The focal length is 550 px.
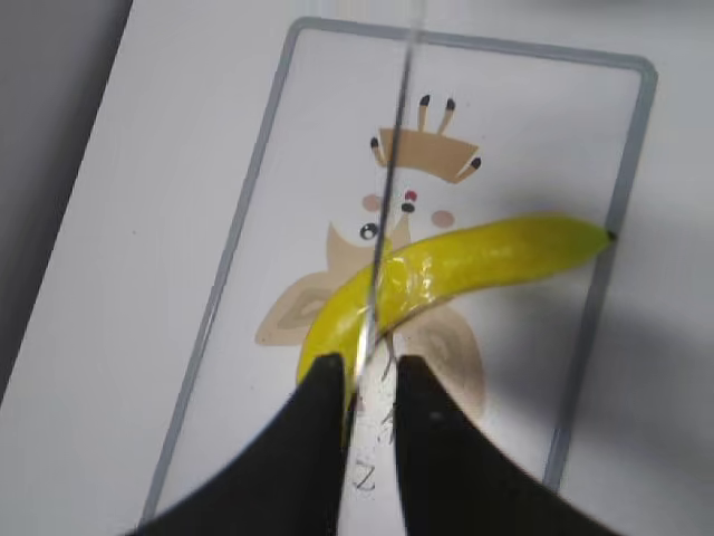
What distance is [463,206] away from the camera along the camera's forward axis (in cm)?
31.1

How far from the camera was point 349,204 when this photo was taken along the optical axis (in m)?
0.332

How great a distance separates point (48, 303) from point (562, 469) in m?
0.357

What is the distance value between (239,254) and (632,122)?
9.41 inches

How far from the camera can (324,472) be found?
8.2 centimetres

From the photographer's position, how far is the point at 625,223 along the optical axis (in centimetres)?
28.8

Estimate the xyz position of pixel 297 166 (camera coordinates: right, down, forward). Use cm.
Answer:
(-4.0, -5.4, 34.5)

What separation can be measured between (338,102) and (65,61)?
8.64 inches

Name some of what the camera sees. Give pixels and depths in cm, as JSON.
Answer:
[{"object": "banana", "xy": [480, 257], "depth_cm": 27.3}, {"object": "blade", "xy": [396, 146], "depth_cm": 32.5}]

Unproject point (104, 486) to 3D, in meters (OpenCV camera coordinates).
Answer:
(-0.171, 0.157, 0.370)

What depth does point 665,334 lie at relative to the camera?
27.8 cm

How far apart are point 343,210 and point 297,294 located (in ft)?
0.193

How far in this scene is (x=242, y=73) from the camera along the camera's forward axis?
0.365 m

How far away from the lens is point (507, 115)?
1.011 feet

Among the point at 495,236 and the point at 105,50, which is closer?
the point at 495,236

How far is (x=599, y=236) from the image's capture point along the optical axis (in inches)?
10.96

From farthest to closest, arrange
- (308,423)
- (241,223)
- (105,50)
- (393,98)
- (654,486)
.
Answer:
(105,50)
(241,223)
(393,98)
(654,486)
(308,423)

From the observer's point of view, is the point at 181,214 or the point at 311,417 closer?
the point at 311,417
